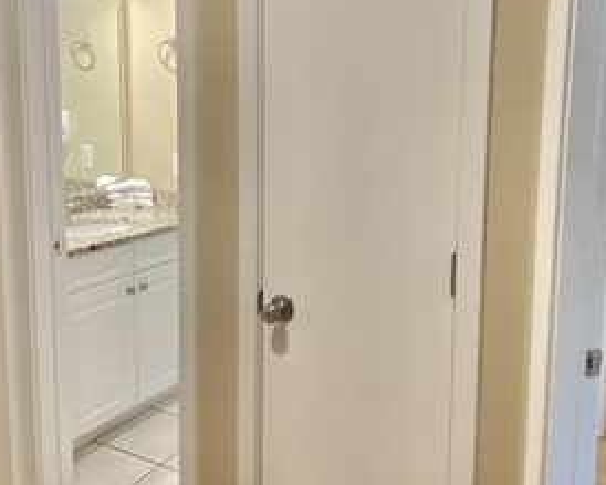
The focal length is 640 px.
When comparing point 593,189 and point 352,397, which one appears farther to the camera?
point 352,397

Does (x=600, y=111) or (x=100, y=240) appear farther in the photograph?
(x=100, y=240)

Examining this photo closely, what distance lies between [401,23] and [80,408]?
77.7 inches

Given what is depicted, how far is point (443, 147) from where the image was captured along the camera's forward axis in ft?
4.41

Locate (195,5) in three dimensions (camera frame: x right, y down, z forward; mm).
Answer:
(-272, -606, 1563)

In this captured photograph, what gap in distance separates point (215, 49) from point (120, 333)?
1504 millimetres

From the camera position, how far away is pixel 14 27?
185cm

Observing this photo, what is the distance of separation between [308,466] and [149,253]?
4.41 ft

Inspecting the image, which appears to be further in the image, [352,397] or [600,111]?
[352,397]

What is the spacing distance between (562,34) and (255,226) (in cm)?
85

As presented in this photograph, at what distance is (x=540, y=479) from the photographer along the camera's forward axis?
1381 mm

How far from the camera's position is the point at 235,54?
5.05 feet

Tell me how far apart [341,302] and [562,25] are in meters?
0.79

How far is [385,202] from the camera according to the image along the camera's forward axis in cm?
145

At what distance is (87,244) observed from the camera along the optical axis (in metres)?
2.42

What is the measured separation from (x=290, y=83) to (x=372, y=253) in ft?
1.45

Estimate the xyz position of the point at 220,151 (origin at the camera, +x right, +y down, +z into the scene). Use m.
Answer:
(-0.21, -0.24, 1.63)

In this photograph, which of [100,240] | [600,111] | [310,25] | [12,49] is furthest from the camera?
[100,240]

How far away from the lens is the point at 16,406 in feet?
7.16

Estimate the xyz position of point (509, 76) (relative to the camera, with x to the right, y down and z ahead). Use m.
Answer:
(0.42, -0.34, 1.24)

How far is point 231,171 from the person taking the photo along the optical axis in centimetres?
163

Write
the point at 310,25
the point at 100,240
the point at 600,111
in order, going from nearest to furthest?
the point at 600,111 → the point at 310,25 → the point at 100,240

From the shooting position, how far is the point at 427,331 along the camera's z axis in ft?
4.85
